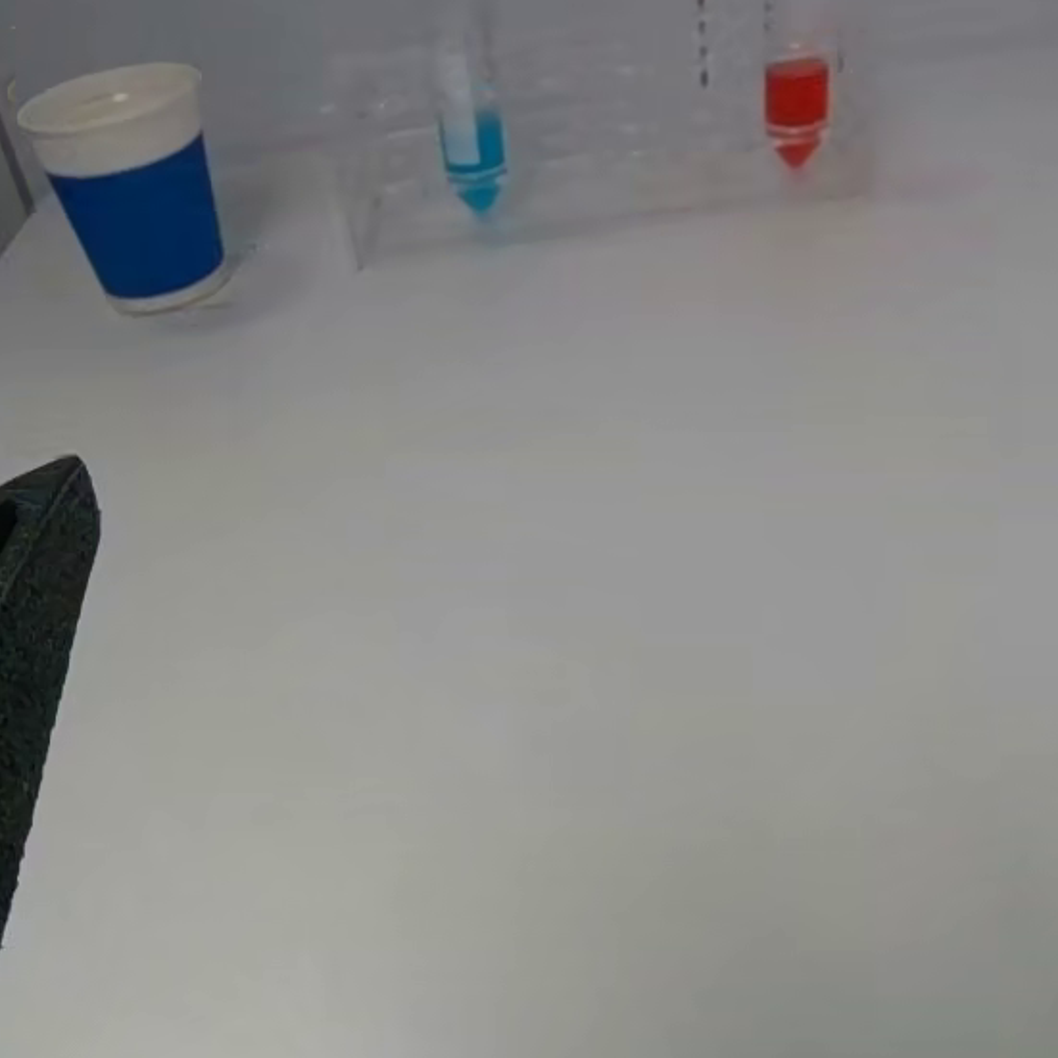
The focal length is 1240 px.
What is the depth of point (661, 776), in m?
0.312
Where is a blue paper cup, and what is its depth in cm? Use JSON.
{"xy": [110, 125], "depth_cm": 50.8}
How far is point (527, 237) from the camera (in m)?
0.563
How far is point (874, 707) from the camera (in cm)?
31.8
